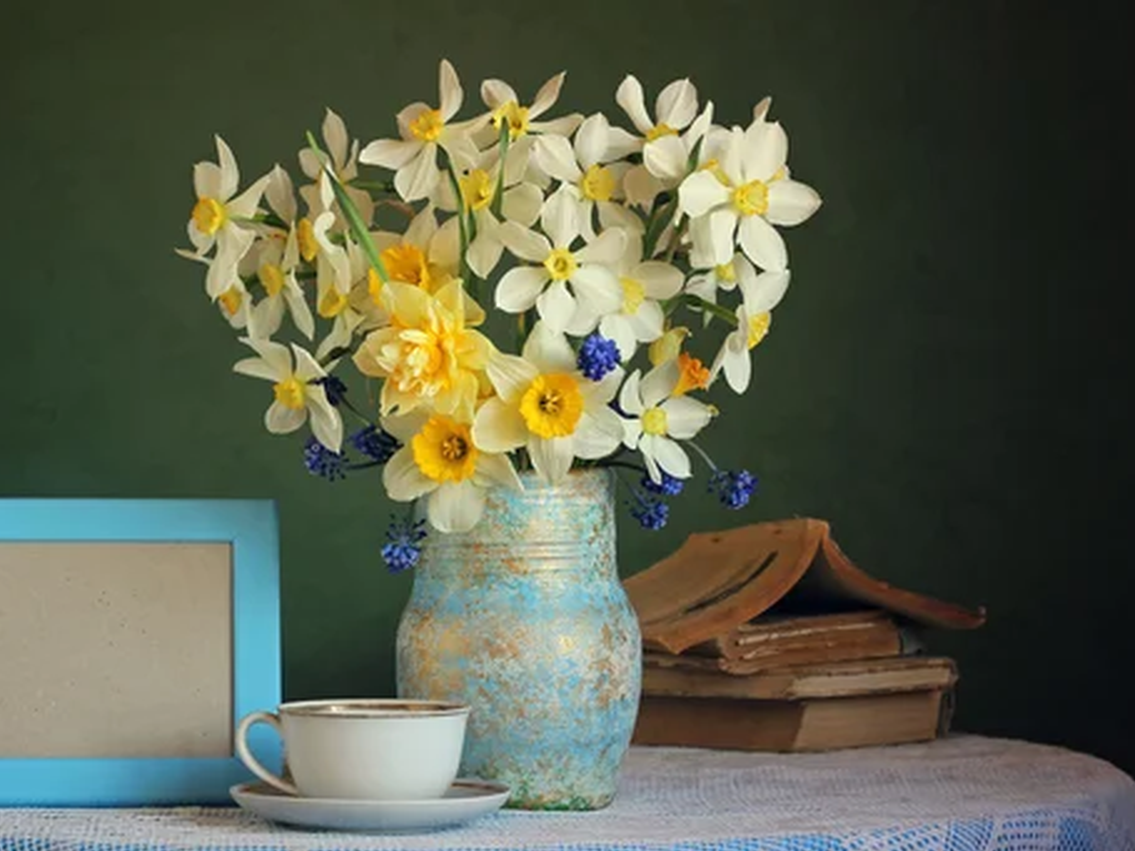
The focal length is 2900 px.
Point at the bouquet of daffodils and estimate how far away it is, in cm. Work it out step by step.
Pixel: (505, 293)
Edge pixels: (225, 318), (784, 263)
Size in pixels = sqrt((784 - 225)**2 + (318 - 263)**2) = 562 px
True size ~ 30.1 cm
Distance = focal length * true size / size in pixels = 2900 * 30.1 / 562 = 155.3 cm
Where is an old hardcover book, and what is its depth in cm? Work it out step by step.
Pixel: (767, 585)
Edge pixels: (627, 587), (981, 610)
Size in pixels = sqrt((981 - 627)**2 + (610 - 587)**2) = 355 px
True size ~ 23.7 cm
Distance = focal length * true size / size in pixels = 2900 * 23.7 / 355 = 193.6 cm
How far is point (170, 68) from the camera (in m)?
2.325
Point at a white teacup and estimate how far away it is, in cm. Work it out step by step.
Pixel: (365, 747)
Edge pixels: (238, 747), (462, 747)
Size in pixels = 462 - 238 = 224 px
True size ~ 11.3 cm
Distance = focal length * true size / size in pixels = 2900 * 11.3 / 224 = 146.3 cm
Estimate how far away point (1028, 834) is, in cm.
146.4
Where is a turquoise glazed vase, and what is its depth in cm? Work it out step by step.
Pixel: (530, 642)
Edge pixels: (525, 475), (547, 809)
Size in pixels = sqrt((547 - 525)**2 + (809 - 475)**2) = 335 px
True size ~ 18.1 cm
Distance = focal length * true size / size in pixels = 2900 * 18.1 / 335 = 156.7 cm
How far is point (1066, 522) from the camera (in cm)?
229.7
